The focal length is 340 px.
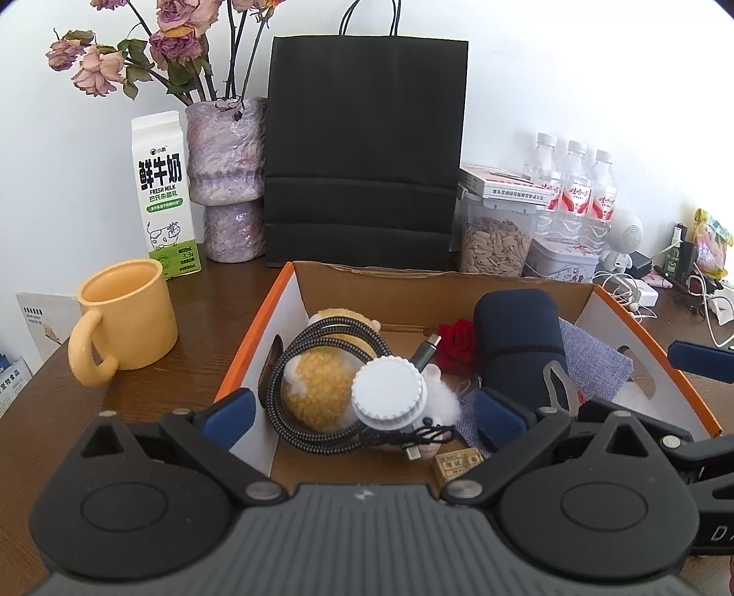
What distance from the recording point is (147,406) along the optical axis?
0.235 meters

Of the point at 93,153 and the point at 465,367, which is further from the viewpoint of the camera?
the point at 93,153

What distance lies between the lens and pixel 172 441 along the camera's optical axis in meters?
0.074

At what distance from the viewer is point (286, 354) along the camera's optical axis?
0.723 feet

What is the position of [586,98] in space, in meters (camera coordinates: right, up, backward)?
(0.382, 0.358, -0.415)

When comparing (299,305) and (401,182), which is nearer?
(299,305)

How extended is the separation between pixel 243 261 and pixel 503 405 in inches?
17.77

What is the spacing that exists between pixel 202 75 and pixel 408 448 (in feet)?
1.733

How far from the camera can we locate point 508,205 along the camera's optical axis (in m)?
0.400

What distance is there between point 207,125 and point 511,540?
0.482 meters

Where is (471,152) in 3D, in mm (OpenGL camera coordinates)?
(170, 245, -489)

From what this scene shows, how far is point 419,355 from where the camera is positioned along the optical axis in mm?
204

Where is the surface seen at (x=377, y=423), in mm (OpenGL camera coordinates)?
(7, -61, -171)

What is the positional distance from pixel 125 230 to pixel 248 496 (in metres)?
0.721

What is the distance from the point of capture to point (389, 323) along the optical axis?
13.53 inches

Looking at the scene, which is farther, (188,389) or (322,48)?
(322,48)

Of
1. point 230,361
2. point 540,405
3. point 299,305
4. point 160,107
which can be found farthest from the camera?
point 160,107

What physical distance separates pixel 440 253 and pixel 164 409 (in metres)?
0.377

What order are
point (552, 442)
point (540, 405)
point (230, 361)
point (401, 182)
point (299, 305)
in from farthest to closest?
point (401, 182)
point (299, 305)
point (230, 361)
point (540, 405)
point (552, 442)

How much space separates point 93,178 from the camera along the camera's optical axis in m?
0.513

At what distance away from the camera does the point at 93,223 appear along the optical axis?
0.561 metres

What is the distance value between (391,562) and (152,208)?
0.467 meters

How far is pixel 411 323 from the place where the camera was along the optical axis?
0.343 meters
